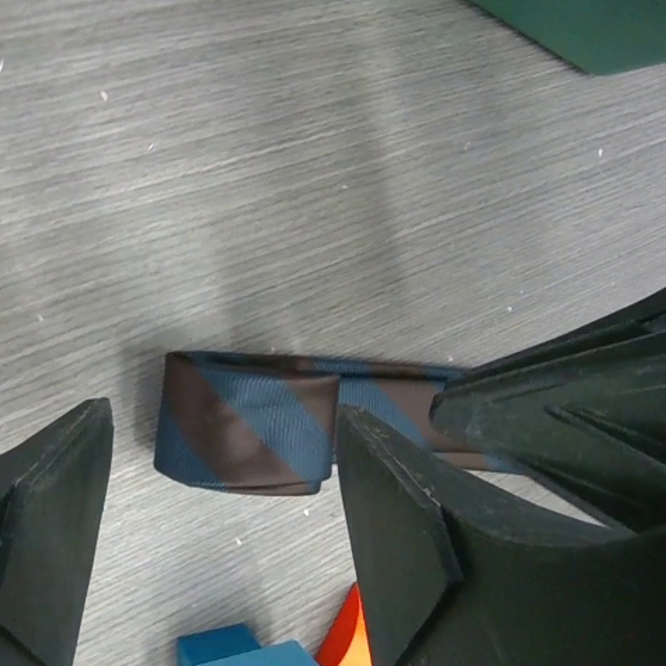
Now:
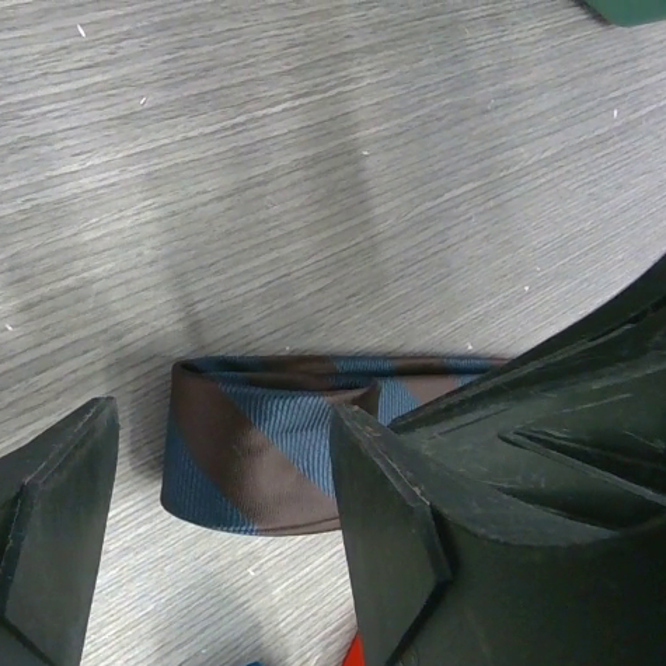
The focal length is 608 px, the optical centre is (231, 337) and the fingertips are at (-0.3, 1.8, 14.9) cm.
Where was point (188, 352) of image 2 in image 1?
[185, 346]
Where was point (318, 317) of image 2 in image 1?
[302, 324]
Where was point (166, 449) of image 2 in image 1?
[159, 427]
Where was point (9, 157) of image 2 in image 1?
[45, 189]
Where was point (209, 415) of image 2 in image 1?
[200, 399]
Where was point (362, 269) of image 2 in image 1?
[343, 285]
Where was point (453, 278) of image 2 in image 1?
[432, 296]
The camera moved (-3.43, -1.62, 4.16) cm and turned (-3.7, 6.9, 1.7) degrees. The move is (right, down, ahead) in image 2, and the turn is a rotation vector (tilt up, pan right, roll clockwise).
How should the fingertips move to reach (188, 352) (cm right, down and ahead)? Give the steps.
Same point in image 1: (185, 346)
Lens distortion: small
Without the rotation = (185, 346) rotated by (3.7, -6.9, -1.7) degrees = (110, 309)
Shift in x = 110 − 188 = -78 px
Pixels from centre = 110 − 231 = -121 px
Depth = (focal length × move right − pixels from centre × move ahead) / shift = (608 × (-3.43) − (-121) × 4.16) / (-78) = (-2085.44 − (-503.36)) / (-78) = -1582.08 / (-78) = 20.3 cm
Right of the camera = (x − centre x) × depth / focal length = (188 − 231) × 20.3 / 608 = -1.4 cm
Down from the camera = (y − centre y) × depth / focal length = (352 − 337) × 20.3 / 608 = 0.5 cm
Offset = (right, down, depth) − fingertips = (-1.4, 0.5, 20.3) − (-0.3, 1.8, 14.9) = (-1.1, -1.3, 5.4) cm
Is that point where the fingertips would close? no
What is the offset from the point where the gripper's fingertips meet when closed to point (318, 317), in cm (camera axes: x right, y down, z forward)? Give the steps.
Same point in image 1: (302, 324)
Lens distortion: small
Without the rotation = (302, 324) rotated by (3.7, -6.9, -1.7) degrees = (228, 284)
Shift in x = 228 − 318 = -90 px
Pixels from centre = 228 − 231 = -3 px
Depth = (focal length × move right − pixels from centre × move ahead) / shift = (608 × (-3.43) − (-3) × 4.16) / (-90) = (-2085.44 − (-12.48)) / (-90) = -2072.96 / (-90) = 23.0 cm
Right of the camera = (x − centre x) × depth / focal length = (318 − 231) × 23.0 / 608 = 3.3 cm
Down from the camera = (y − centre y) × depth / focal length = (317 − 337) × 23.0 / 608 = -0.8 cm
Offset = (right, down, depth) − fingertips = (3.3, -0.8, 23.0) − (-0.3, 1.8, 14.9) = (3.6, -2.6, 8.1) cm
Is that point where the fingertips would close? no
